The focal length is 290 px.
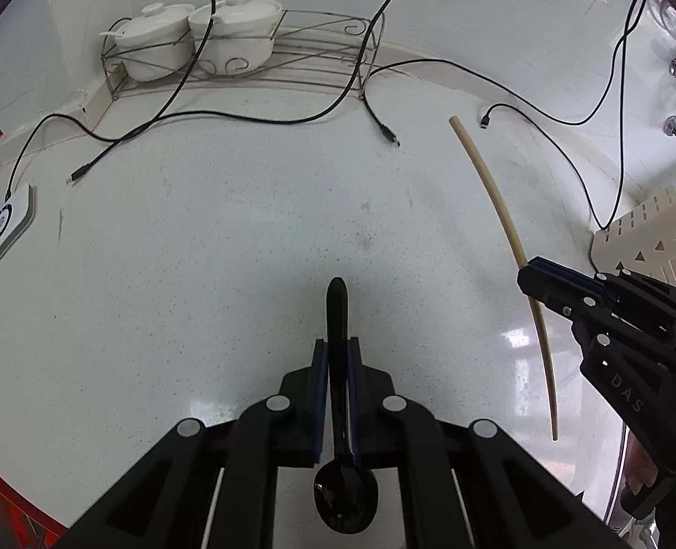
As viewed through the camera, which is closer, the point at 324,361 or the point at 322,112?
the point at 324,361

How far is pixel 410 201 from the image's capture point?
0.813 ft

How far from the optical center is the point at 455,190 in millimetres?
263

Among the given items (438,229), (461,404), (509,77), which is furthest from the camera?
(509,77)

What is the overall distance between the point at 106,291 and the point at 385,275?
0.222 meters

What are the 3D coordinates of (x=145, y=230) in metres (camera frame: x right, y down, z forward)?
(-0.154, -0.036, 0.192)

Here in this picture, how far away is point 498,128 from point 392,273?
294 mm

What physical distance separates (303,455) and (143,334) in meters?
0.167

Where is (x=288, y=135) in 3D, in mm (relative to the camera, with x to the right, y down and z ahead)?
(-47, -132, 247)

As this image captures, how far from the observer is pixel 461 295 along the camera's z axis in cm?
22.6

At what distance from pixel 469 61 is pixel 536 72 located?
11.6 centimetres

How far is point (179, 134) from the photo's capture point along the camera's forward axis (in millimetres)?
227

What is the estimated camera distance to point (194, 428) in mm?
64

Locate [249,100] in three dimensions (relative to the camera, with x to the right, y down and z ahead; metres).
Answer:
(-0.090, -0.177, 0.243)

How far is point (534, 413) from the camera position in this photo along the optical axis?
0.640ft

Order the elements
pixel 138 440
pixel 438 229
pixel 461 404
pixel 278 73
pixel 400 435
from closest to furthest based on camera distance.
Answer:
pixel 400 435, pixel 138 440, pixel 461 404, pixel 438 229, pixel 278 73

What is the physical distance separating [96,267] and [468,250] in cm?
32.4

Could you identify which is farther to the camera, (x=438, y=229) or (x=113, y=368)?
(x=438, y=229)

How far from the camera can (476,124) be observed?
31.0cm

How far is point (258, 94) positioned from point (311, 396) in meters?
0.288

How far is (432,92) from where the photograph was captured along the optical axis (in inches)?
12.34

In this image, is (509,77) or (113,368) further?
(509,77)

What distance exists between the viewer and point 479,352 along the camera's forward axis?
21.3 cm
